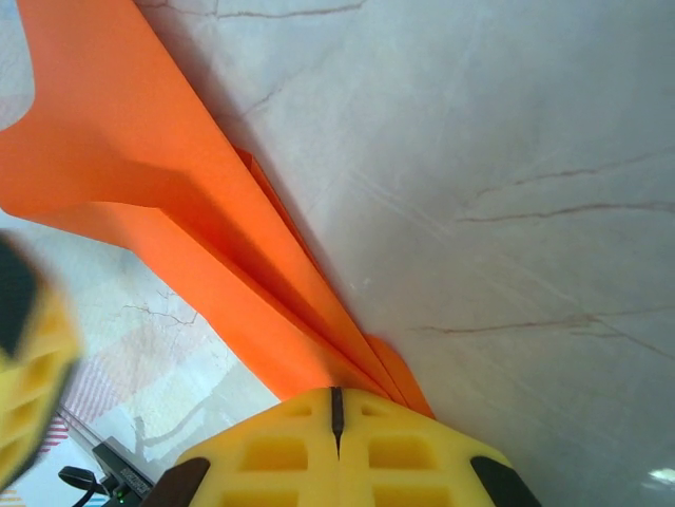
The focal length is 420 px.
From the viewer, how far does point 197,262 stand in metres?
0.098

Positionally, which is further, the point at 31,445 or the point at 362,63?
the point at 31,445

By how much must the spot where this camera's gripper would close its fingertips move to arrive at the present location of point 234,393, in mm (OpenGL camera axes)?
(-33, -10, -41)

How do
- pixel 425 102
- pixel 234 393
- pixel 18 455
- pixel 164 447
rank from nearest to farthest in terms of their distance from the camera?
pixel 425 102 < pixel 18 455 < pixel 234 393 < pixel 164 447

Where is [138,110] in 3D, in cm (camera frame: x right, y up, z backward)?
(-4.4, 3.3, -9.3)

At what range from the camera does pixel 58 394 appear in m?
0.107

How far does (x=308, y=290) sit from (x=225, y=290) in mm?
25

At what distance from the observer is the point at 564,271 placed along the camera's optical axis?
0.051 metres

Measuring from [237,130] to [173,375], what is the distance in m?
0.123

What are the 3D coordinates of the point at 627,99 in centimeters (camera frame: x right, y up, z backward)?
(2.9, 1.5, -4.1)

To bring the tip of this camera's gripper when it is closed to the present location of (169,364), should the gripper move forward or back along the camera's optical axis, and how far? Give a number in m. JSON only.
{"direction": "forward", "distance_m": 0.072}

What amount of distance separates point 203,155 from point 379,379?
2.23 inches

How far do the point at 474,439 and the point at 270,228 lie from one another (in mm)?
51

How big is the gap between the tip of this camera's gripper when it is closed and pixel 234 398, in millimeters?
56

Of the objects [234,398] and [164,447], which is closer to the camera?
[234,398]

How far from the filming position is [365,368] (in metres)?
0.080

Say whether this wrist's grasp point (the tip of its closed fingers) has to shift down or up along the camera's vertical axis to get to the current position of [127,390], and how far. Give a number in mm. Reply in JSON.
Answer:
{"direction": "down", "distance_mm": 41}

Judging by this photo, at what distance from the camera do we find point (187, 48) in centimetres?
8.0

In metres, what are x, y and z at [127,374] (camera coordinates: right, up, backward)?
(-0.108, -0.063, -0.216)

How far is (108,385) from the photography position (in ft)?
0.852

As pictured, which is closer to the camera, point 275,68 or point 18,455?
point 275,68

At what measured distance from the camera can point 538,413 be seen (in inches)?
2.47

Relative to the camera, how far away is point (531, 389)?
0.062 m

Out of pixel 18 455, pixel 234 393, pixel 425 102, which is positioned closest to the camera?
pixel 425 102

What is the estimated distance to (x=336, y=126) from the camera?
0.213 ft

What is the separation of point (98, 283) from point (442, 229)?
6.72 inches
